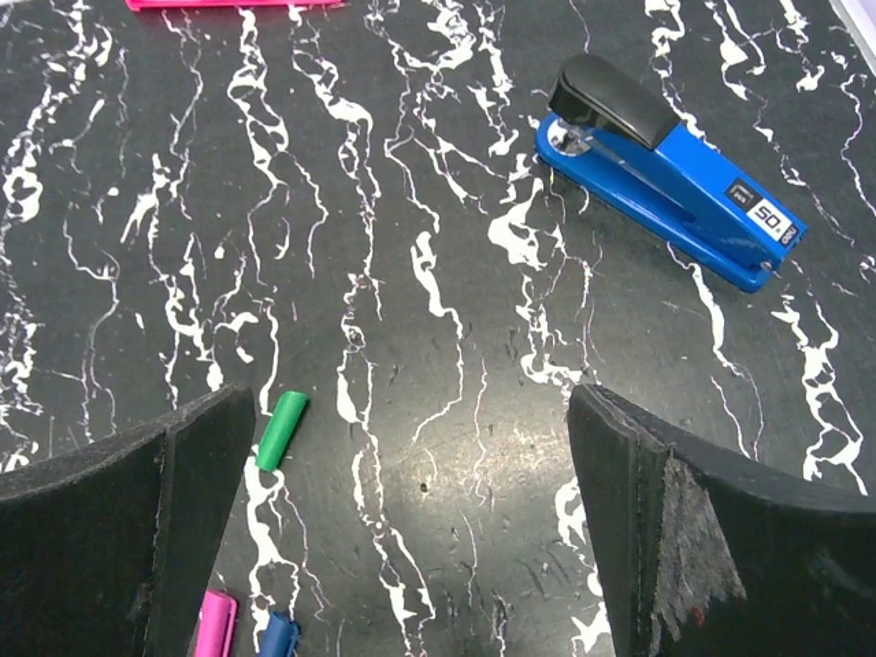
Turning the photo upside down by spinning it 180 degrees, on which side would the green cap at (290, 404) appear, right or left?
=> Right.
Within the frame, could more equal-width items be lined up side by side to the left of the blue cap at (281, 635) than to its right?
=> No.
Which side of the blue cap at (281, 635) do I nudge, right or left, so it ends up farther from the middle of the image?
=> Right.
